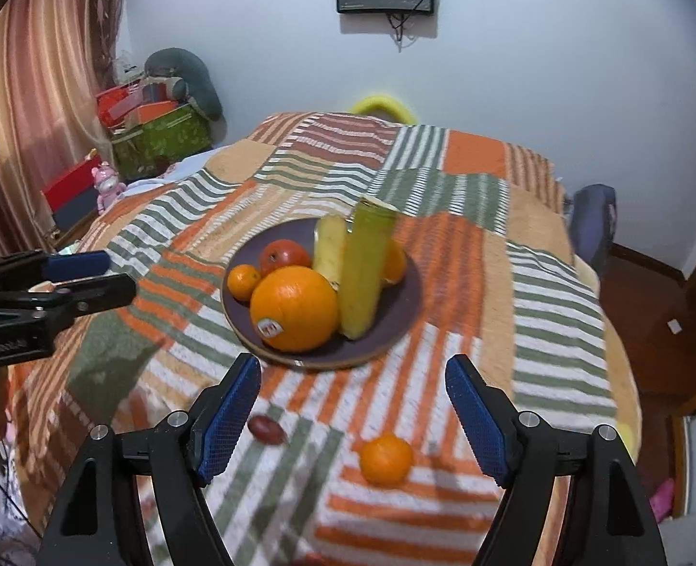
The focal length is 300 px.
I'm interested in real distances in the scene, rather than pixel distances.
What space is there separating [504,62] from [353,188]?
41.65 inches

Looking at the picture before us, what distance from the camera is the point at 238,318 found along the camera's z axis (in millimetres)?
248

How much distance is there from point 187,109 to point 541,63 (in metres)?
1.73

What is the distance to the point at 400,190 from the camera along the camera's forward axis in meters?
0.42

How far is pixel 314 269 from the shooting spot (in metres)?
0.27

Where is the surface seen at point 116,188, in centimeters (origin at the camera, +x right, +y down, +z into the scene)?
(-79.9, -32.5, 75.7)

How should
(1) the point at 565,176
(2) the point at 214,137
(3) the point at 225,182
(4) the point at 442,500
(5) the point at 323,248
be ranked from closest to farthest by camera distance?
(4) the point at 442,500
(5) the point at 323,248
(3) the point at 225,182
(1) the point at 565,176
(2) the point at 214,137

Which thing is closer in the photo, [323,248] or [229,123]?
[323,248]

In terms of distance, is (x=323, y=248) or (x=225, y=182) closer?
(x=323, y=248)

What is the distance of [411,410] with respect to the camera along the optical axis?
212mm

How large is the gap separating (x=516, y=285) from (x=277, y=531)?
0.32 metres

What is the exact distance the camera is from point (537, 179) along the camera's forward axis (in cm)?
42.8

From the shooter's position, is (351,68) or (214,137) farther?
(214,137)

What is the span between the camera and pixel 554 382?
20.9 cm

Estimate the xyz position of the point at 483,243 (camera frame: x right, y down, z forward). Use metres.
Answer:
(0.173, -0.051, 0.350)

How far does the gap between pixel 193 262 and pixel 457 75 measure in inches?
48.57

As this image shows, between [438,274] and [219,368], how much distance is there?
0.765 feet

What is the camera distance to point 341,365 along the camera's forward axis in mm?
220

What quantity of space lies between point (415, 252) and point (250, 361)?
0.26 m

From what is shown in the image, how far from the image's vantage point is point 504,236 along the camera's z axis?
0.36 m

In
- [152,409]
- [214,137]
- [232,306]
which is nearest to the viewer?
[152,409]

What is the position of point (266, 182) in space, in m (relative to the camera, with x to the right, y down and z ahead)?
(-0.134, -0.164, 0.457)

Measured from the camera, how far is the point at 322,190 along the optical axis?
44.1 cm
